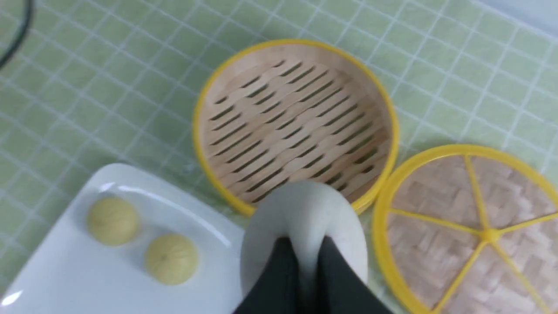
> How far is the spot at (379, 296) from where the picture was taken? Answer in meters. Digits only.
0.428
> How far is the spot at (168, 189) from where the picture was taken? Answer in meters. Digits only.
0.476
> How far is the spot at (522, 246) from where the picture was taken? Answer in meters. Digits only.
0.402
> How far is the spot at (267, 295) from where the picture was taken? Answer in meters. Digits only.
0.083
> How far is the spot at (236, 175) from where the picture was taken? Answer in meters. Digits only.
0.447
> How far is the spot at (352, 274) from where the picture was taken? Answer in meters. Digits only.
0.091
